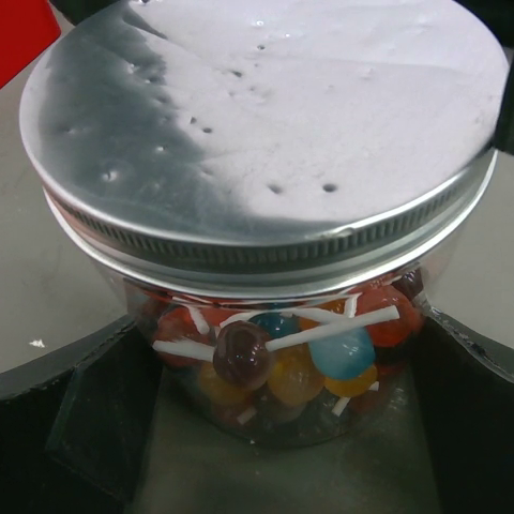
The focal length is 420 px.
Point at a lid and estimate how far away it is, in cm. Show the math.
Pixel: (248, 144)
Endpoints: (26, 147), (486, 147)
Span in the image = 486 - 26 = 460 px
Actual span: about 6.7 cm
Distance = focal length * actual span / span in the image = 420 * 6.7 / 460 = 6.1 cm
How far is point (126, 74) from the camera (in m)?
0.073
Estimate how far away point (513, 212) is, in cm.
18.1
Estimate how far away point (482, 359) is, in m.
0.091
